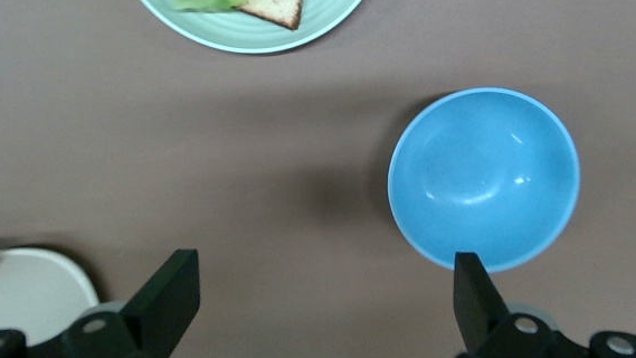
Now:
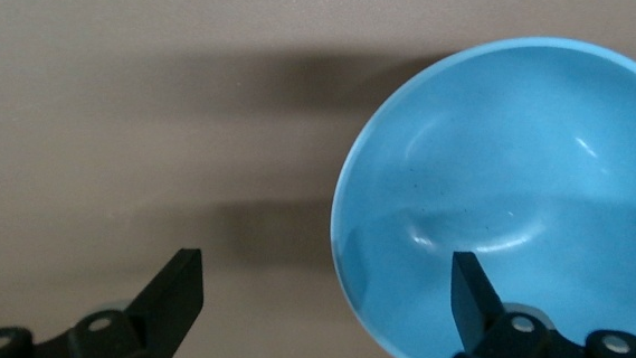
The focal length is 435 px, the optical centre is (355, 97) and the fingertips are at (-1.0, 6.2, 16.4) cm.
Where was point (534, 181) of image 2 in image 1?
[493, 163]
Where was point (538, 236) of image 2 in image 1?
[496, 194]
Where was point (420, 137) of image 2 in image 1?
[430, 140]
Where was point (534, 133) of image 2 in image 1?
[491, 135]
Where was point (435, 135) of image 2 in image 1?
[438, 139]
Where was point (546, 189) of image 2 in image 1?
[499, 167]
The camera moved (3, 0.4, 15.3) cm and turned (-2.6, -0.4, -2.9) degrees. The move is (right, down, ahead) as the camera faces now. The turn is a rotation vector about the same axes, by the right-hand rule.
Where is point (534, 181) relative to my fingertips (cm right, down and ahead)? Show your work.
Match in image 1: (493, 163)
Lens distortion: too large to triangulate
Depth: about 19.0 cm
Right of the camera = (x - centre x) * depth / focal length = (534 - 355) * 19.0 / 435 = 7.8 cm
Down from the camera = (y - centre y) * depth / focal length = (181 - 97) * 19.0 / 435 = 3.7 cm
Offset = (right, down, depth) - fingertips = (7.8, 3.7, 19.0) - (-1.0, 6.2, 16.4) = (8.8, -2.5, 2.6) cm
If I closed now, would that point be between the fingertips? no
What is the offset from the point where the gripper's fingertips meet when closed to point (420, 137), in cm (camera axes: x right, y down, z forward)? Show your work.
Match in image 1: (430, 140)
Lens distortion: small
With the camera's turn undone = (430, 140) rotated by (2.6, 0.4, 2.9) degrees = (431, 124)
Shift in y = 124 - 137 = -13 px
Pixels from centre = 124 - 97 = 27 px
Depth = (focal length * move down - pixels from centre * move ahead) / shift = (435 * 0.4 - 27 * 15.3) / (-13) = (174 - 413.1) / (-13) = -239.1 / (-13) = 18.4 cm
Right of the camera = (x - centre x) * depth / focal length = (420 - 355) * 18.4 / 435 = 2.7 cm
Down from the camera = (y - centre y) * depth / focal length = (137 - 97) * 18.4 / 435 = 1.7 cm
Offset = (right, down, depth) - fingertips = (2.7, 1.7, 18.4) - (-1.0, 6.2, 16.4) = (3.7, -4.5, 2.0) cm
If I closed now, would that point be between the fingertips? no
